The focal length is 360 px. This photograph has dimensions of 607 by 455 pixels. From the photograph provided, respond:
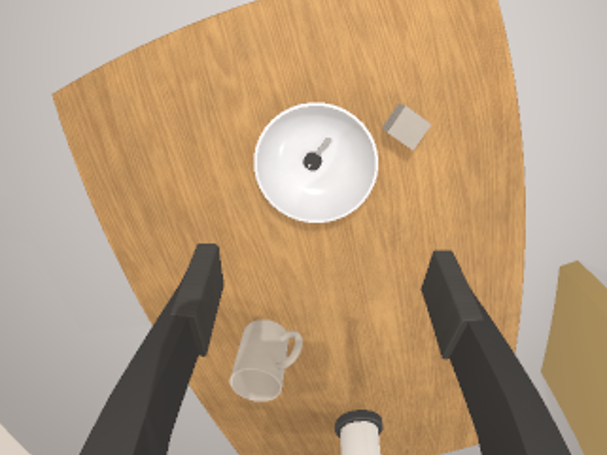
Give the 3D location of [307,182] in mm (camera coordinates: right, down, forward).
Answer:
(4, -53, 411)

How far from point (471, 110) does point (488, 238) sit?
0.173m

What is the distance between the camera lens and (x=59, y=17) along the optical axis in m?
1.103

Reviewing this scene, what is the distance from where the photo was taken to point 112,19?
1121mm

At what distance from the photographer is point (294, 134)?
1.273ft

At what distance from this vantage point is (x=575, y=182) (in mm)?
1299

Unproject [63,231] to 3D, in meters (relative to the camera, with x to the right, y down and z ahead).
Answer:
(-1.229, 0.025, 1.533)

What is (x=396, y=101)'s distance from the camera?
371mm

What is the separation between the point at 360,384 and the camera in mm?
552

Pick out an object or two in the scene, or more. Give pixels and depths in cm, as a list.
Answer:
- mug (263, 355): 43.5 cm
- block (407, 125): 34.8 cm
- bowl (335, 170): 40.4 cm

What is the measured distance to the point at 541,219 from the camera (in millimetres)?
1385

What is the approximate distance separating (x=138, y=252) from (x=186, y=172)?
0.146 metres

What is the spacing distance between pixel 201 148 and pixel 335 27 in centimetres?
20.8

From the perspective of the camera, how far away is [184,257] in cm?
46.7

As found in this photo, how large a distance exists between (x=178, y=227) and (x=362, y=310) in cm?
27.6
